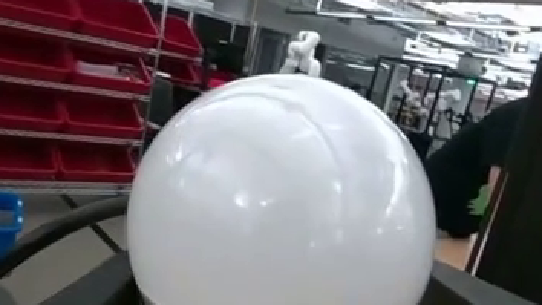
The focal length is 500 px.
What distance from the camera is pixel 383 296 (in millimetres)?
85

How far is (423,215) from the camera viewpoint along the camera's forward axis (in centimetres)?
9.3

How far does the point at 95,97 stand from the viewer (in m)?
3.304

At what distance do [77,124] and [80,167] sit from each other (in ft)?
1.029

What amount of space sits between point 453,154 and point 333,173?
2098 mm

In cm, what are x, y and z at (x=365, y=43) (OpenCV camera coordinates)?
(107.9, -125.6, 597.2)

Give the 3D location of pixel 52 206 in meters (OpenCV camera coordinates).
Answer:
(-1.511, 0.369, 3.292)

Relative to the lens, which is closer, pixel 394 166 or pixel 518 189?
pixel 394 166

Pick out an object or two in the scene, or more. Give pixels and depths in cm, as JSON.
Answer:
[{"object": "lightbulb", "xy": [280, 232], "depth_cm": 8.2}]

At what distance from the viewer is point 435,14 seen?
5564 millimetres

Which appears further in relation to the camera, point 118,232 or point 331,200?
point 118,232

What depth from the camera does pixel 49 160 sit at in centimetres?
315.9

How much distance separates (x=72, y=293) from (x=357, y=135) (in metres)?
0.056

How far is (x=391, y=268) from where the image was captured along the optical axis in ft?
0.281

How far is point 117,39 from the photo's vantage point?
10.710 feet

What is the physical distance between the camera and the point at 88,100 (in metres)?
3.267

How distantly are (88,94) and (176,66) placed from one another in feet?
3.128

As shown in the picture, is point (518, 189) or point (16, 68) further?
point (16, 68)
